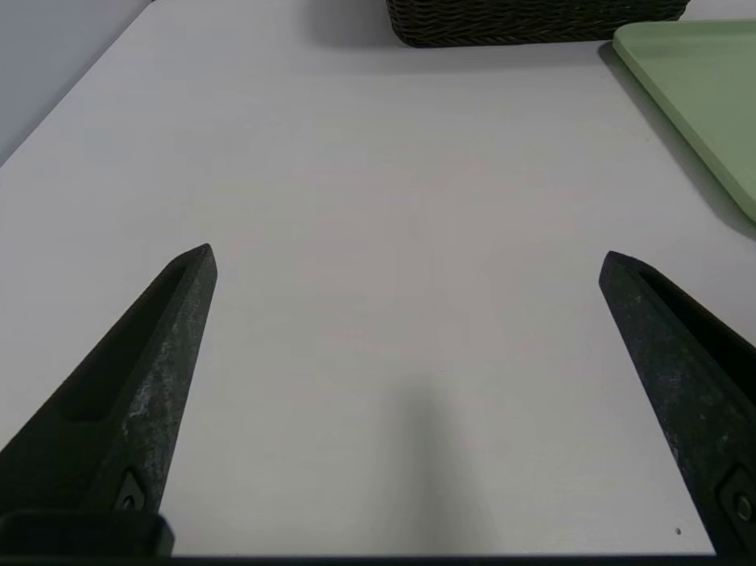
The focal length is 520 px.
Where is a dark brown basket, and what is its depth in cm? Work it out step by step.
Pixel: (444, 16)
Opposite edges: (390, 16), (679, 16)
Size in pixels = 679 − 390 = 289 px
True size ≈ 23.0 cm
Distance = focal length × true size ÷ size in pixels = 520 × 23.0 ÷ 289 = 41.4 cm
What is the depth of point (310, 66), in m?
0.41
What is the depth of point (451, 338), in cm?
22.4
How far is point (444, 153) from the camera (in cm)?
32.1
